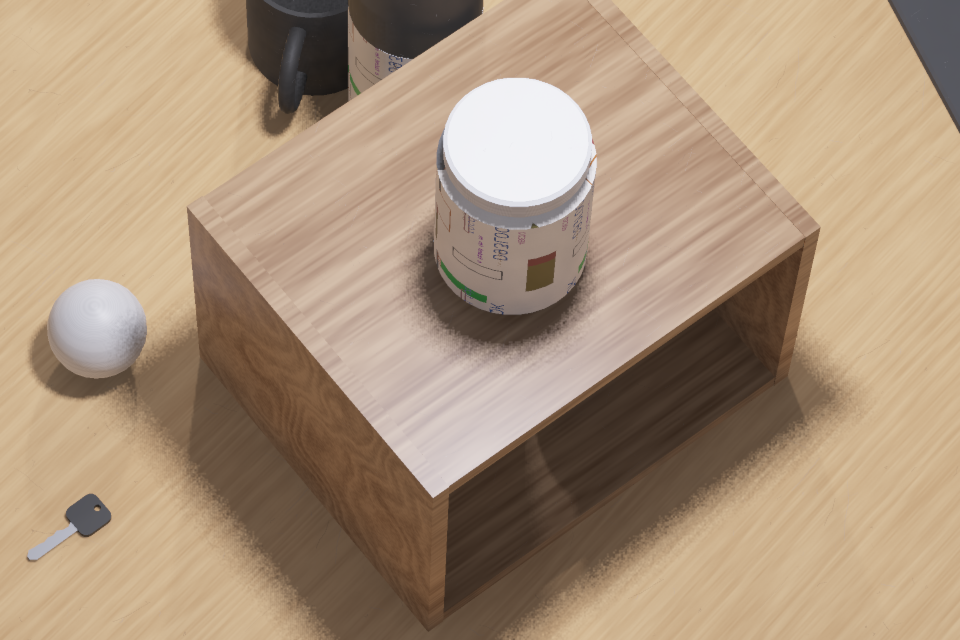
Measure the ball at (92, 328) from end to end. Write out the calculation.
Physical span ≈ 5.6 cm
Opposite edges: (47, 328), (146, 328)
Span in pixels = 146 − 47 = 99 px
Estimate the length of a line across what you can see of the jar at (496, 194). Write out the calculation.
Physical span ≈ 8.0 cm
Opposite edges: (435, 193), (592, 198)
Span in pixels = √((592 − 435)² + (198 − 193)²) = 157 px
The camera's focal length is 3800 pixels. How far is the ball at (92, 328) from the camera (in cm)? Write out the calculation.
Distance from the camera = focal length × physical span ÷ span in pixels = 3800 × 5.6 ÷ 99 = 214.9 cm
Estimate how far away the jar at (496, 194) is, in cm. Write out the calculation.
Distance from the camera = focal length × physical span ÷ span in pixels = 3800 × 8.0 ÷ 157 = 193.6 cm
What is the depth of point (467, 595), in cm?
211.7
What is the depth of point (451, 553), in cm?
212.9
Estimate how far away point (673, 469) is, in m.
2.168
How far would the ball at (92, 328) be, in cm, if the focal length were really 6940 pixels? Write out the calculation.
Distance from the camera = focal length × physical span ÷ span in pixels = 6940 × 5.6 ÷ 99 = 392.6 cm
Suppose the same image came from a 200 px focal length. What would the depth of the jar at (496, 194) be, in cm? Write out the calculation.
Distance from the camera = focal length × physical span ÷ span in pixels = 200 × 8.0 ÷ 157 = 10.2 cm
